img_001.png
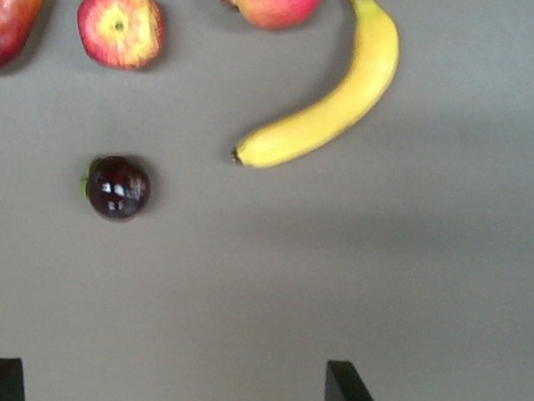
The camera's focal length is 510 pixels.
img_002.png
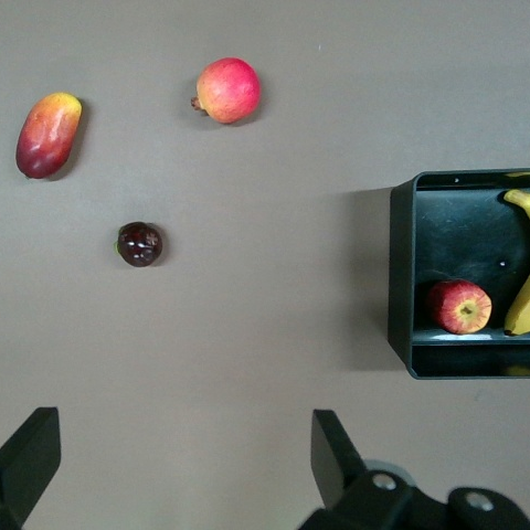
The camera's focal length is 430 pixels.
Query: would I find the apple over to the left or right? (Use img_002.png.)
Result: Right.
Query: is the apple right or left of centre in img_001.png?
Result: Left.
